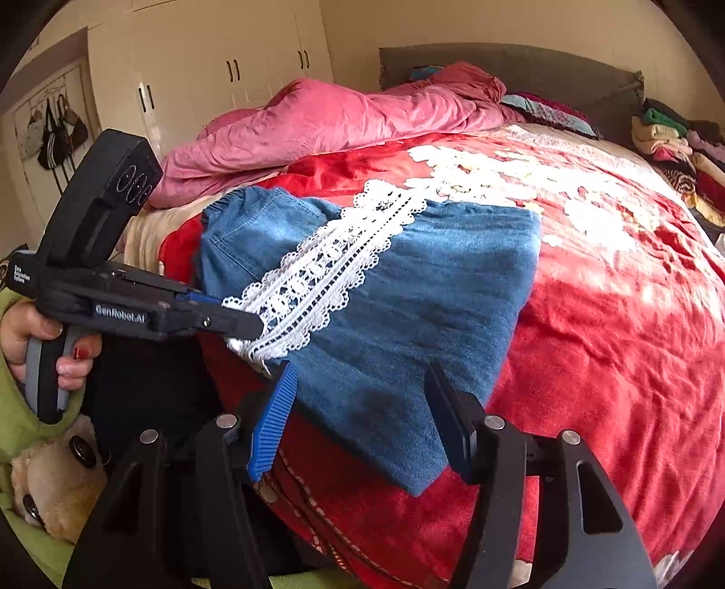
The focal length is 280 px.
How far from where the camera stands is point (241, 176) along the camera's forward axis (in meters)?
0.576

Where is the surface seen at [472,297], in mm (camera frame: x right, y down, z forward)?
(71, -1, 166)

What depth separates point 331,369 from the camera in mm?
153

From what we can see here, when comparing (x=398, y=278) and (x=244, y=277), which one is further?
(x=244, y=277)

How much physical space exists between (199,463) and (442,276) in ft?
0.571

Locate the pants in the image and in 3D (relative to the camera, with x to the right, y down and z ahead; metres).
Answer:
(431, 290), at (0.047, -0.006, 0.179)

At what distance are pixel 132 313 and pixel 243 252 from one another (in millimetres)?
166

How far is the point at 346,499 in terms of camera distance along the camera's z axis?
0.126m

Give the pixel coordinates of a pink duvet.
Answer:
(326, 122)

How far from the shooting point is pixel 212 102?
1611mm

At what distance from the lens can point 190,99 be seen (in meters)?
1.460

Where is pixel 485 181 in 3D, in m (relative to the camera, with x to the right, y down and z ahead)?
(0.172, -0.161, 0.330)

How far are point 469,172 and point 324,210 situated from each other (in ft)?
0.762

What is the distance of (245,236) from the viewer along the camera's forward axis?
0.865 ft

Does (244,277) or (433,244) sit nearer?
(433,244)

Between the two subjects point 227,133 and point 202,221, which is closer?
point 202,221

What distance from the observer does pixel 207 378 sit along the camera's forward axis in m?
0.235

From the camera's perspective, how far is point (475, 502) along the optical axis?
9.6cm

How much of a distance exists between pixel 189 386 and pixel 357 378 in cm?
17.2
